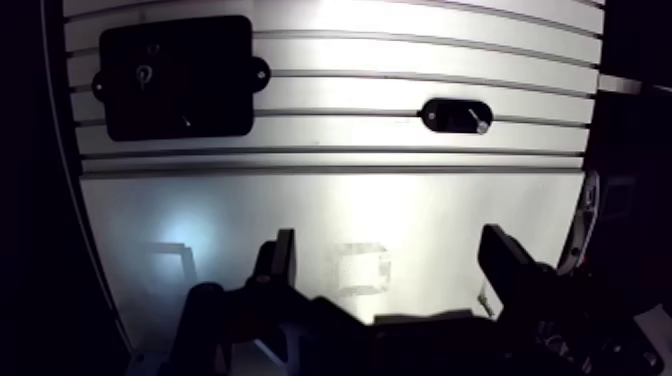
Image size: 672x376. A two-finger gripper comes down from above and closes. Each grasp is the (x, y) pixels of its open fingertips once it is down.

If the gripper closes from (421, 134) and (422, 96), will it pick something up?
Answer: No

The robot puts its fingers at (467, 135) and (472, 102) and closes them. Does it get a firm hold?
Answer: Yes

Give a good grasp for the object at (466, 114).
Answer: [[457, 137], [460, 99]]

